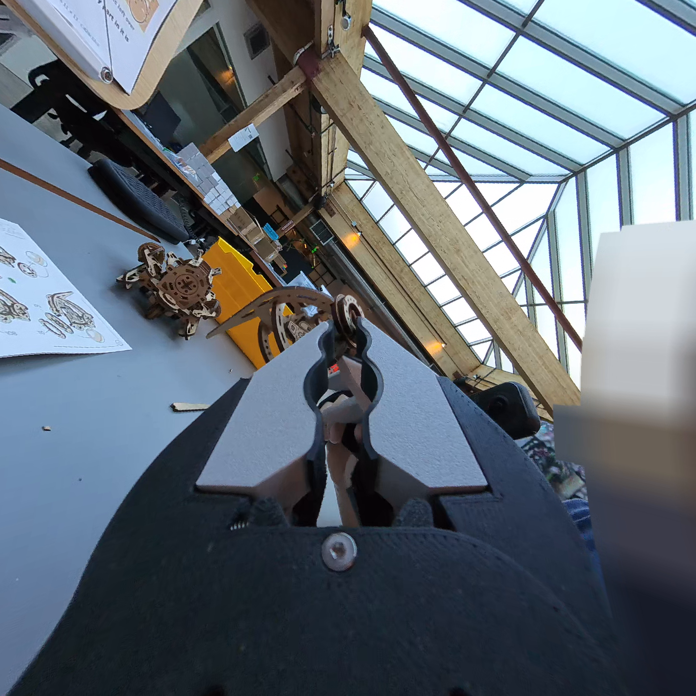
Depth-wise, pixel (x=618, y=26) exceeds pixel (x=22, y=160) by 2.99 m.
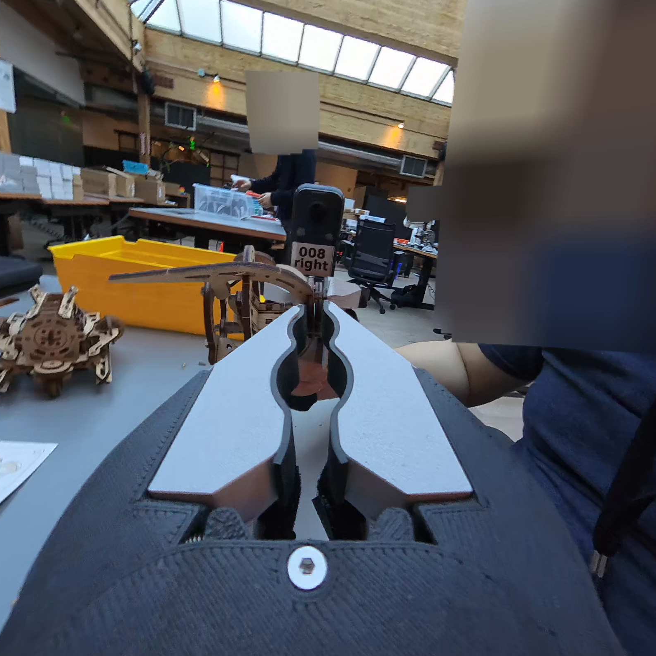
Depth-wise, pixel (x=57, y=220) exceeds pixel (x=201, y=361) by 3.41 m.
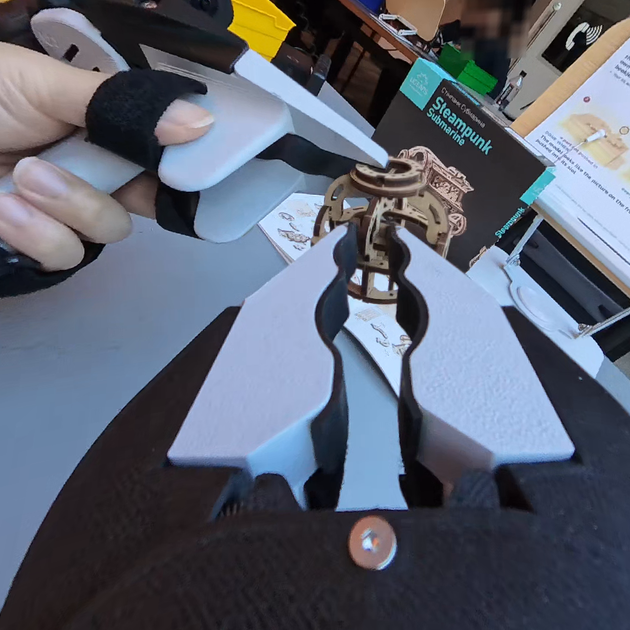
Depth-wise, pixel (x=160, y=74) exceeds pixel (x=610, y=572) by 0.09 m.
